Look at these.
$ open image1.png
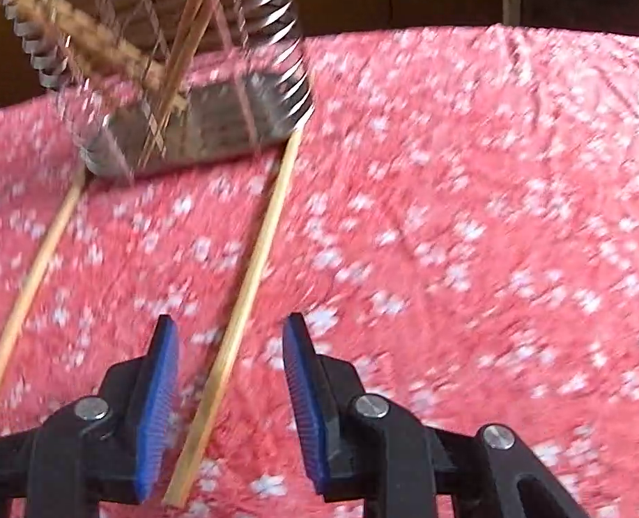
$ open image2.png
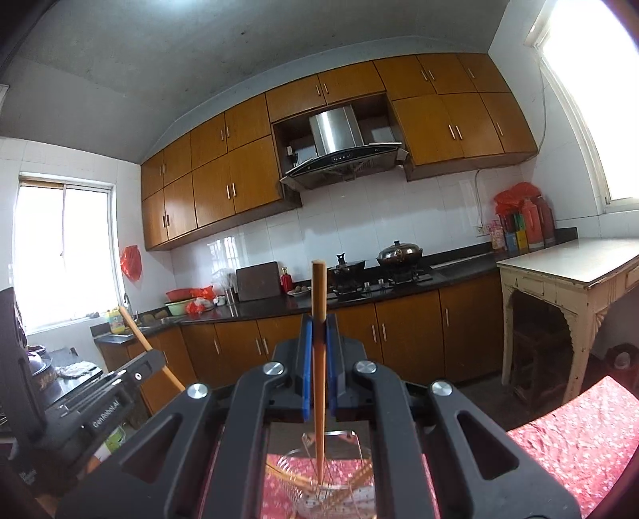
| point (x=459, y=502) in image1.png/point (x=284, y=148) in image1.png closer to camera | point (x=459, y=502) in image1.png |
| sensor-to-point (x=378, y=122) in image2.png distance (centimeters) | 178.8 |
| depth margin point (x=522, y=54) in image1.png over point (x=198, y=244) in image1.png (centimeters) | 9.2 |
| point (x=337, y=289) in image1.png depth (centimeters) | 17.1 |
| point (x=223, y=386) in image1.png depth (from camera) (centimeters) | 14.6 |
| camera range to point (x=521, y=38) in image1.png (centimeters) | 30.6 |
